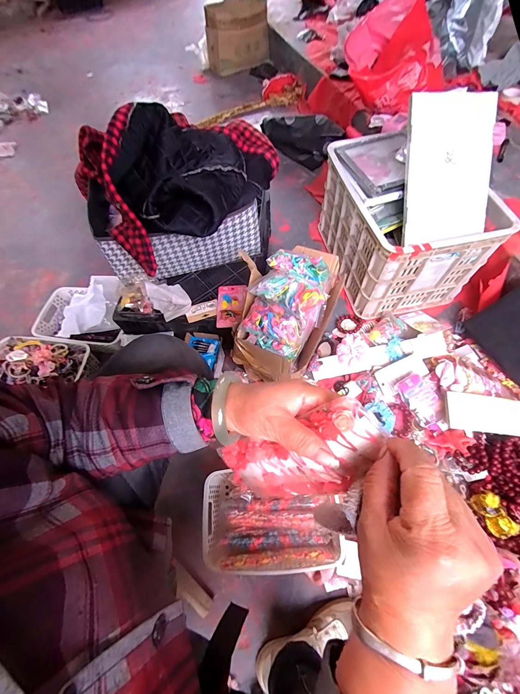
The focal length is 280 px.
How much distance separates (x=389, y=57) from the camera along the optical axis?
1053mm

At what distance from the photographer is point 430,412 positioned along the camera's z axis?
742 millimetres

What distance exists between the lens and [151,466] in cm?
39.7

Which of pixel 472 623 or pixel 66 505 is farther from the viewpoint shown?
pixel 472 623

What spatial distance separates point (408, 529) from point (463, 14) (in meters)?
1.84

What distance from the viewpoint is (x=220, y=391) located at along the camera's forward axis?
0.936 ft

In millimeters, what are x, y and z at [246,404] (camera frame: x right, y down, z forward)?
(-12, 52, 256)

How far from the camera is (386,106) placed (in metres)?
1.09

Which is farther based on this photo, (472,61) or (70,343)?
(472,61)

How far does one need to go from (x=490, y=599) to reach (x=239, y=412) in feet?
2.29

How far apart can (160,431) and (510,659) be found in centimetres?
72.2

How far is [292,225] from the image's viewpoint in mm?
1163

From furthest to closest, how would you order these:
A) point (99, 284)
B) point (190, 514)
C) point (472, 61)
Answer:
point (472, 61) → point (99, 284) → point (190, 514)

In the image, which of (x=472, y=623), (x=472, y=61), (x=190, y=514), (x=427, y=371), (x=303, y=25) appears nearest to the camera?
(x=472, y=623)

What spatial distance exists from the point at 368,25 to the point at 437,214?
35.78 inches

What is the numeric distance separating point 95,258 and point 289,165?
3.372 feet

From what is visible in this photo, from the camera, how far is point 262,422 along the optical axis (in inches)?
9.69

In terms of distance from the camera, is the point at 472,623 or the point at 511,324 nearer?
the point at 472,623

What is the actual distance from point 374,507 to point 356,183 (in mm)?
825

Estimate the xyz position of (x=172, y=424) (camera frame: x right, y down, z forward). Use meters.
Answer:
(-0.085, 0.075, 0.275)

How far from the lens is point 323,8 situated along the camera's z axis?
5.486 feet

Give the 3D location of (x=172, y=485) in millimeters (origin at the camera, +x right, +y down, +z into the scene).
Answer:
(-222, 354, 724)

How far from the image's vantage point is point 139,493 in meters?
0.40
